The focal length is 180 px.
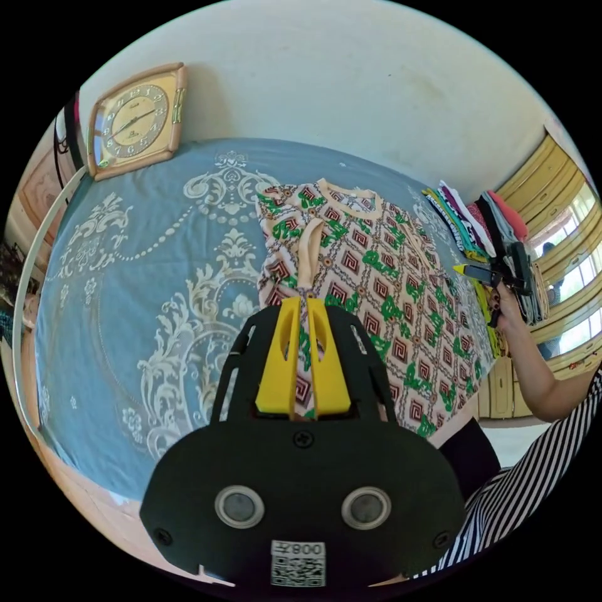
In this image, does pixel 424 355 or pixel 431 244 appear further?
pixel 431 244

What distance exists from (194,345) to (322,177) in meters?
0.655

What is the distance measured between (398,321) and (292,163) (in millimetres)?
651

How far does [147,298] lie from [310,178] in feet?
1.978

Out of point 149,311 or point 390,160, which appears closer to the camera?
point 149,311

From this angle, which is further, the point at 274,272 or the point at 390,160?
the point at 390,160

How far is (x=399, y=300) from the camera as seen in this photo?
1.425 feet

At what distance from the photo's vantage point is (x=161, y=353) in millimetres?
256

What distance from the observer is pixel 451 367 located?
407 millimetres

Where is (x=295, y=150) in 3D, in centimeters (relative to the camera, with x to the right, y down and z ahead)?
(-3.2, -66.1, 57.4)

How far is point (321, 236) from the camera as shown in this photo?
437 mm

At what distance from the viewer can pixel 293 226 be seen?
416 millimetres

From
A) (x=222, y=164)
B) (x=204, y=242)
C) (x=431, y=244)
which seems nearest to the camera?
(x=204, y=242)

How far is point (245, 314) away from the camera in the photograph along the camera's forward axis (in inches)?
12.78

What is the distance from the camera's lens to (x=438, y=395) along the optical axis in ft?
1.176

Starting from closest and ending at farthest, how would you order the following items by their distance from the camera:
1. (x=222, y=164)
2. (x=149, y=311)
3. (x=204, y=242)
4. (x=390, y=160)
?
(x=149, y=311) < (x=204, y=242) < (x=222, y=164) < (x=390, y=160)

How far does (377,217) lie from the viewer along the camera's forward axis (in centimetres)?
54.4

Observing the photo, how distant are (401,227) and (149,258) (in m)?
0.790

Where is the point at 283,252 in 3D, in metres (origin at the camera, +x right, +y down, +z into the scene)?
(-0.044, -0.120, 0.382)

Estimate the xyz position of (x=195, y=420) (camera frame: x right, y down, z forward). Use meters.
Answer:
(-0.184, 0.197, 0.232)

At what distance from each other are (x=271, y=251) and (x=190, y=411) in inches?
14.18

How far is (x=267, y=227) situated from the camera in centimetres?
39.7
